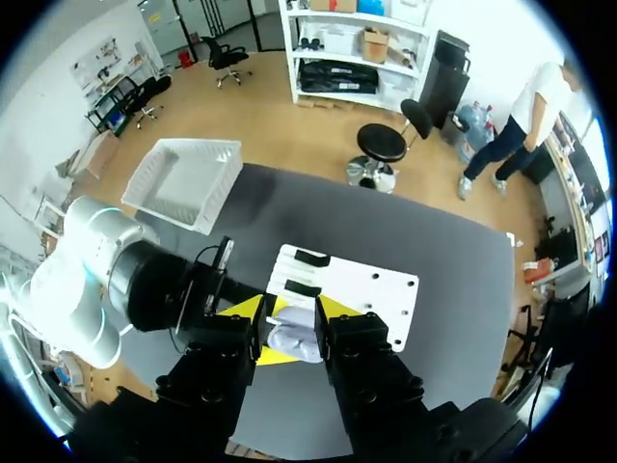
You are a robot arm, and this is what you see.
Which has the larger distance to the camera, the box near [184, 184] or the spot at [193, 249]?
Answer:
box near [184, 184]
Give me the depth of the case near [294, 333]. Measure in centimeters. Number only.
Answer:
14.1
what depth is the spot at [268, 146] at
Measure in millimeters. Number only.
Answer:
1592
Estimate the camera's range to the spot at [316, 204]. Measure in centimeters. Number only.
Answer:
46.0
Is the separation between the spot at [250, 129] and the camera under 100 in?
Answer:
yes
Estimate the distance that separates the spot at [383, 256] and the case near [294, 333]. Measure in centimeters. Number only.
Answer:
31.4
